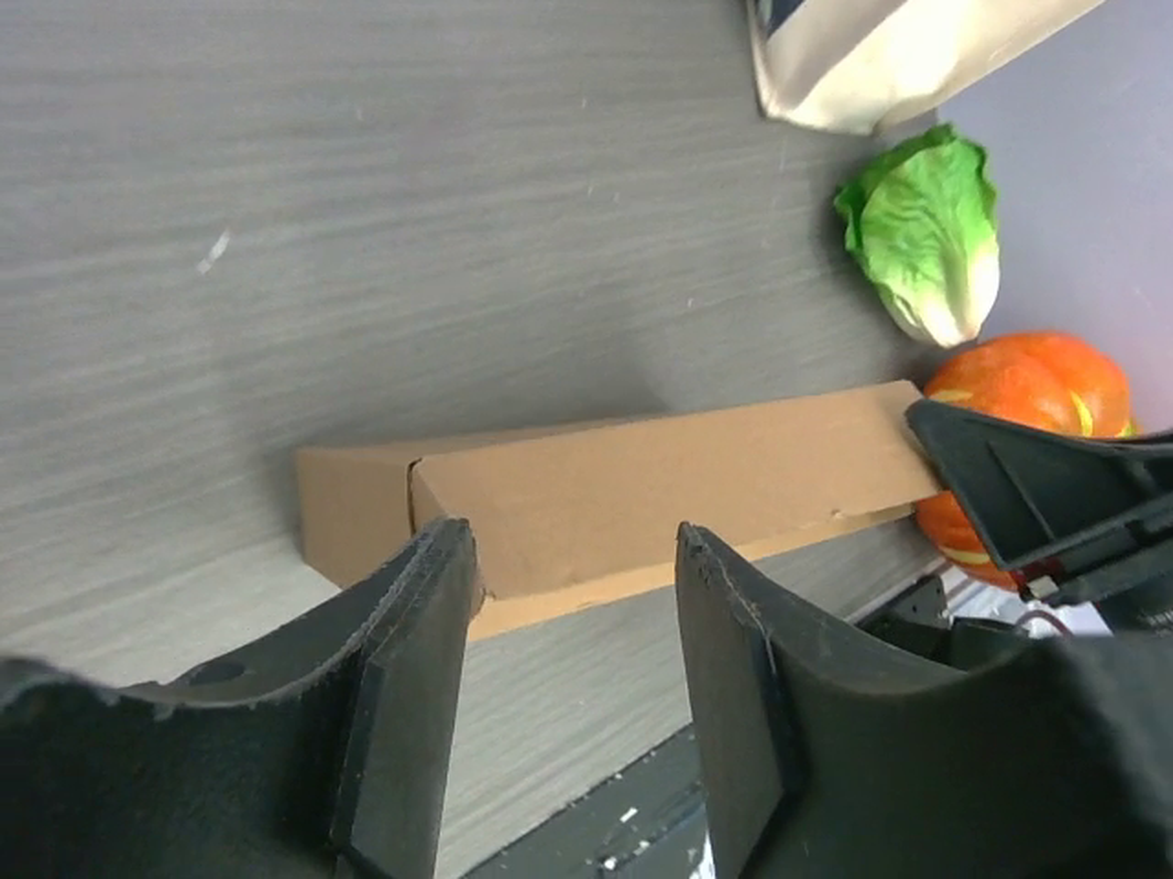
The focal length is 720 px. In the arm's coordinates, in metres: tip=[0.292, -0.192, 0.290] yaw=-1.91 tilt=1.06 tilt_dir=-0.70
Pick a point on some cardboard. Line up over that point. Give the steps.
Cardboard: pixel (576, 508)
Where the gripper would land: (365, 516)
Gap right in the image ≈ 0.046 m
Gap up in the image ≈ 0.004 m
Image right, in the arm's axes = (cos(yaw), sin(yaw)) = (cos(-1.91), sin(-1.91)) = (-0.333, -0.943)
Image up, in the arm's axes = (-sin(yaw), cos(yaw)) = (0.943, -0.333)
Move = gap right · image right + gap up · image up = 0.046 · (-0.333, -0.943) + 0.004 · (0.943, -0.333) = (-0.012, -0.045) m
Goal = tip + move = (0.292, -0.192) + (-0.012, -0.045) = (0.280, -0.237) m
Length of the move = √((-0.012)² + (-0.045)²) = 0.047 m
Lined up before moving (within 0.02 m)? 0.047 ≥ 0.02, so no
